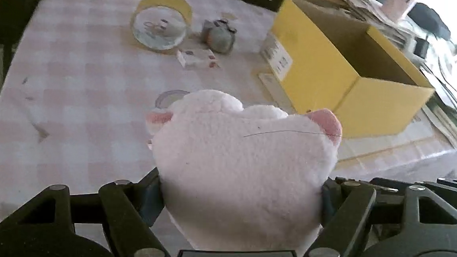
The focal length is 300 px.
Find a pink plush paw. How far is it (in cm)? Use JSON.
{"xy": [247, 168], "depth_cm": 11.0}
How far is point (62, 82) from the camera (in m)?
0.32
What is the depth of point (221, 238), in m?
0.11
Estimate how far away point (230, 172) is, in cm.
11.0
